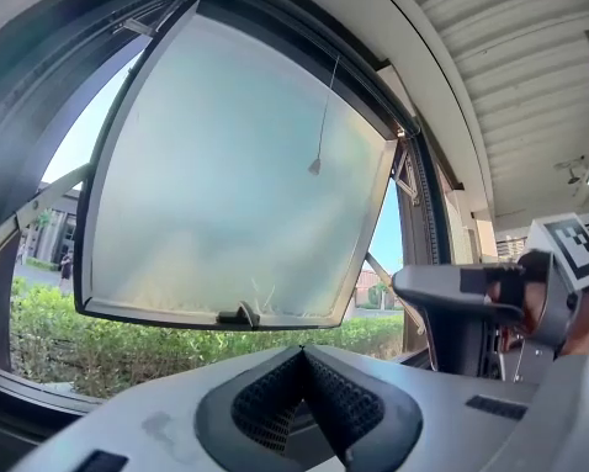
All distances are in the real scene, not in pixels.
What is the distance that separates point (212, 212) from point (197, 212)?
0.034 metres

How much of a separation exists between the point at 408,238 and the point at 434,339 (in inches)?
19.70

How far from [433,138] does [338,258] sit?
1.505 metres

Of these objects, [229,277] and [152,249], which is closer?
[152,249]

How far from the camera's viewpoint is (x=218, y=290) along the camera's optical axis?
442 millimetres

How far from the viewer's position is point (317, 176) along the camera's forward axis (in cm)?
54.9

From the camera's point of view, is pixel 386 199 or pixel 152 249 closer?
pixel 152 249

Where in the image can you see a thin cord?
(322, 127)

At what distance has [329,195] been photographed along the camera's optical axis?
580 millimetres

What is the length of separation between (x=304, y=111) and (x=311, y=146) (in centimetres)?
10.3

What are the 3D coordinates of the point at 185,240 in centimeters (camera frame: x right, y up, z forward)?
(-24.9, -0.8, 39.2)

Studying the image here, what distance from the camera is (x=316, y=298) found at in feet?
2.002

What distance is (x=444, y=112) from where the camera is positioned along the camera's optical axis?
104.1 centimetres

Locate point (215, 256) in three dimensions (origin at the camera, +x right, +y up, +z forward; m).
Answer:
(-0.194, -0.049, 0.432)

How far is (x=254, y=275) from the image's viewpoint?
0.492 meters

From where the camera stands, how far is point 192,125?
360 mm

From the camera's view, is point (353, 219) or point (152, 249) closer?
point (152, 249)

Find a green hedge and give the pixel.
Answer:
[122, 340]

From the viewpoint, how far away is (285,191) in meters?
0.506
